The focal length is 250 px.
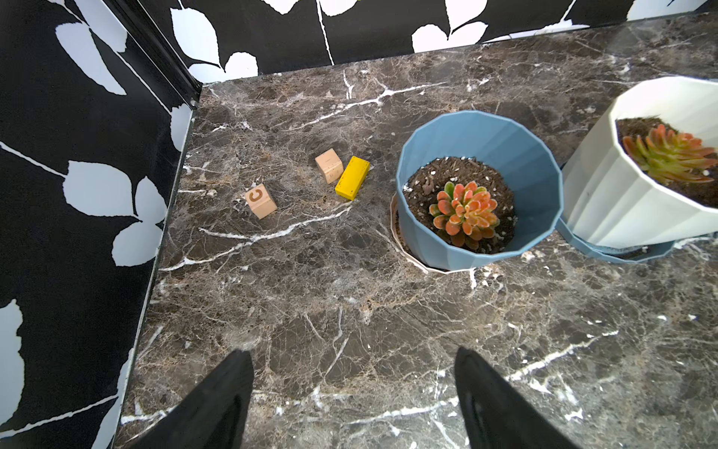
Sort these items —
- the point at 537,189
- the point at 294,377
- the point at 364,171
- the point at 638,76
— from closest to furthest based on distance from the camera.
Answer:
the point at 537,189
the point at 294,377
the point at 364,171
the point at 638,76

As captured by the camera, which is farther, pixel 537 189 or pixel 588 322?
pixel 588 322

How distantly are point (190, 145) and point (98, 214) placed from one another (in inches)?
6.46

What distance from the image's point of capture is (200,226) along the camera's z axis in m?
0.373

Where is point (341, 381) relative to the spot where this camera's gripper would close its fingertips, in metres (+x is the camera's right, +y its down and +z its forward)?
(-0.012, 0.119, 0.182)

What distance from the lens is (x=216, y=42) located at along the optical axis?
0.454 m

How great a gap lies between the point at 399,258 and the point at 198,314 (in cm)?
26.8

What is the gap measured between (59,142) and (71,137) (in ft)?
0.054

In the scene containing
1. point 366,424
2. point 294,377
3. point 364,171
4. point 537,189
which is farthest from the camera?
point 364,171

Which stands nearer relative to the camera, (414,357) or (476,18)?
(414,357)

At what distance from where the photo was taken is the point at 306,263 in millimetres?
334

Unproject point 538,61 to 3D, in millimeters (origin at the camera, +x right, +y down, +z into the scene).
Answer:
(319, -250, 430)

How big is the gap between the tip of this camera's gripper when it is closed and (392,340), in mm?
214

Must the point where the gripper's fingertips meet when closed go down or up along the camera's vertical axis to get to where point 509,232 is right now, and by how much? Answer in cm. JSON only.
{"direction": "up", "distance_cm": 3.6}

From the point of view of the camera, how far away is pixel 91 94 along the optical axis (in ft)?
1.113

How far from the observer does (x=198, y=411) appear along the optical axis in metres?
0.064

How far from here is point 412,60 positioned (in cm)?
46.1

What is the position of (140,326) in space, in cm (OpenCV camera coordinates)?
(-30.1, 14.5, 35.7)

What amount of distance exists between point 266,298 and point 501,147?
0.317 m

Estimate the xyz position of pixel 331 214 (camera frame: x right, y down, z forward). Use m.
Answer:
(-0.031, -0.005, 0.359)

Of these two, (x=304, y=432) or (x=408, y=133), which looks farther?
(x=408, y=133)

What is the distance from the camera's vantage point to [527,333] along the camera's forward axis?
27.7 cm

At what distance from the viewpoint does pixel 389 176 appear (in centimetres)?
37.2

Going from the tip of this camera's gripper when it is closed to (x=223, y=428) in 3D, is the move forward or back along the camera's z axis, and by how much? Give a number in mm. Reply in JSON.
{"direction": "back", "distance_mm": 18}

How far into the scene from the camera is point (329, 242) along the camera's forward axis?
342 mm

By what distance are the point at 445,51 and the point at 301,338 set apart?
509mm

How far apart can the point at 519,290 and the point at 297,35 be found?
1.683 ft
